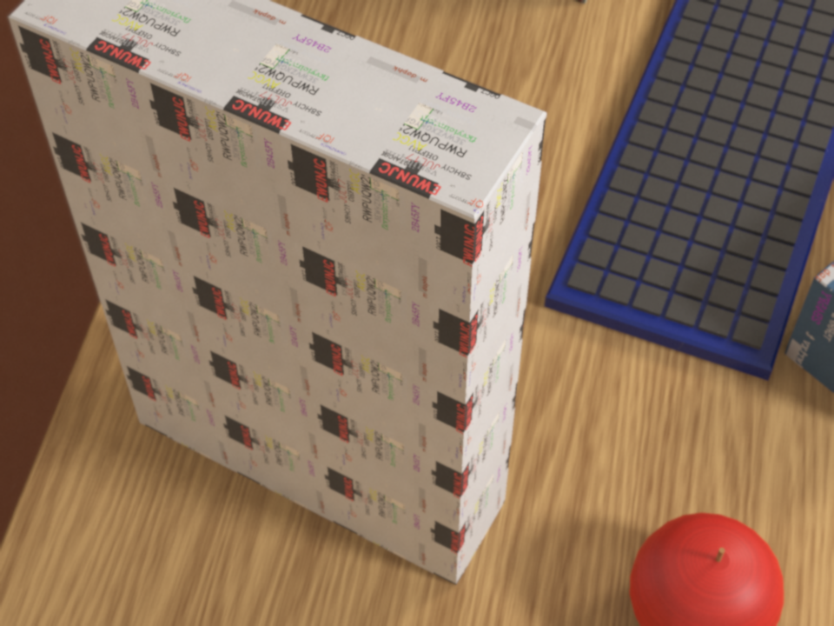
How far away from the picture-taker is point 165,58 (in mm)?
514

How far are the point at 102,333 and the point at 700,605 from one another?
1.191 ft

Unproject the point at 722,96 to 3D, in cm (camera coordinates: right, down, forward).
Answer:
(18.8, -13.3, 88.5)

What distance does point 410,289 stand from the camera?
0.528 m

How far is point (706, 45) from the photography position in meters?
0.909

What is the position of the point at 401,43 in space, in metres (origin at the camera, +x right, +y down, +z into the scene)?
(-0.010, -0.174, 0.932)

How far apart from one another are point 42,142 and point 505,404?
4.977 feet

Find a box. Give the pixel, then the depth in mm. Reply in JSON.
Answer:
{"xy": [301, 252], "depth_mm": 548}

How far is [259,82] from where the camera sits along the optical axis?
50.7 centimetres

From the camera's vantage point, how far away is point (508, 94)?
2.977 feet

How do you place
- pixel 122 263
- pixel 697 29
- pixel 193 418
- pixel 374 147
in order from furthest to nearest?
1. pixel 697 29
2. pixel 193 418
3. pixel 122 263
4. pixel 374 147

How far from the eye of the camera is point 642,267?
815 mm

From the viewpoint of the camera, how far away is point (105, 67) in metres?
0.519

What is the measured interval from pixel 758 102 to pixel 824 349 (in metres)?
0.187

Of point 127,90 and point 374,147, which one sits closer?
point 374,147

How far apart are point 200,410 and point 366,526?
0.333ft

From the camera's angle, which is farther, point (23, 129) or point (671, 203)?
point (23, 129)

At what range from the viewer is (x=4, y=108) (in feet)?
6.756
